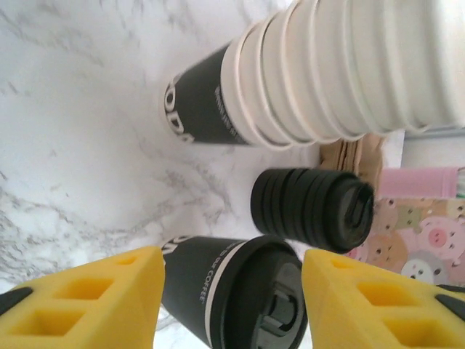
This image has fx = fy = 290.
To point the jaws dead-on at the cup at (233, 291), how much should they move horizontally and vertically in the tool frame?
0.1 cm to the left, 6.7 cm down
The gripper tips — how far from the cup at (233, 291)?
approx 7.8 cm
